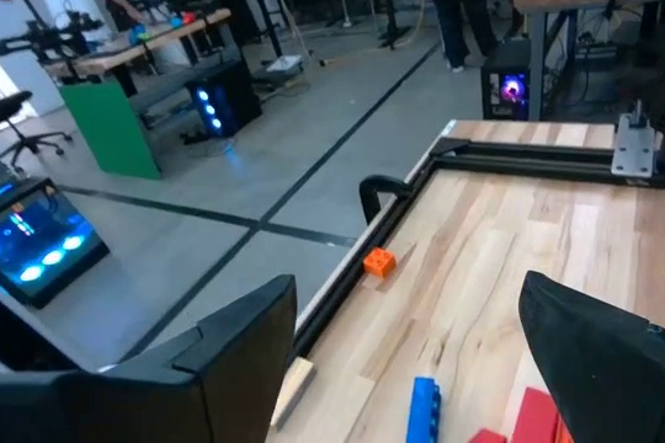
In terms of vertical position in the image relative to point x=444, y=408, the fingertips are further up.
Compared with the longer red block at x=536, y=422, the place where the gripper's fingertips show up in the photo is higher.
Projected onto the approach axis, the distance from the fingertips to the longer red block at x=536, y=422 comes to 16.3 centimetres.
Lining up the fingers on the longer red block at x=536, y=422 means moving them 13.1 centimetres to the right and 21.7 centimetres down.
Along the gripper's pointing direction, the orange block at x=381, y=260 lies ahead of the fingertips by 40.5 centimetres.
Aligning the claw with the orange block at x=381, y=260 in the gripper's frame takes 0.4 centimetres to the right and 17.7 centimetres down.
